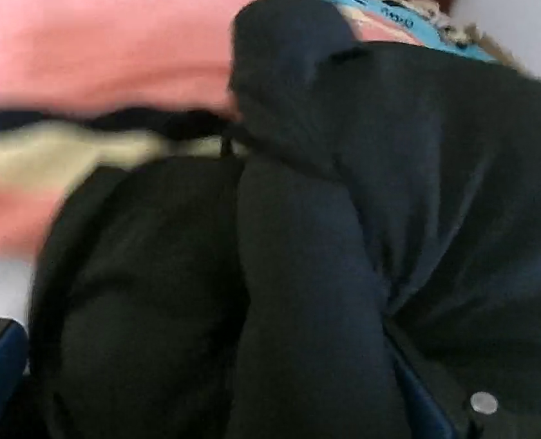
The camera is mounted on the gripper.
The actual distance between the spot at pixel (207, 127) and the spot at pixel (419, 14) is close to 1178 millimeters.
The distance of the spot at pixel (411, 315) from the spot at pixel (423, 213) is about 35 millimeters.
The camera's distance to the spot at pixel (419, 14) comes out to 1105 millimeters.
Of the spot at pixel (9, 230) and the spot at pixel (207, 127), the one in front from the camera's view is the spot at pixel (9, 230).
Judging by eye, the spot at pixel (423, 213) is 127 millimeters from the camera.
Of the spot at pixel (313, 211) and the spot at pixel (411, 315), nearest the camera position is the spot at pixel (313, 211).
Measured point to point, the spot at pixel (9, 230) and the spot at pixel (313, 211) are 127 millimeters apart.
The estimated depth of the spot at pixel (303, 167) from the camera is 115 millimeters.
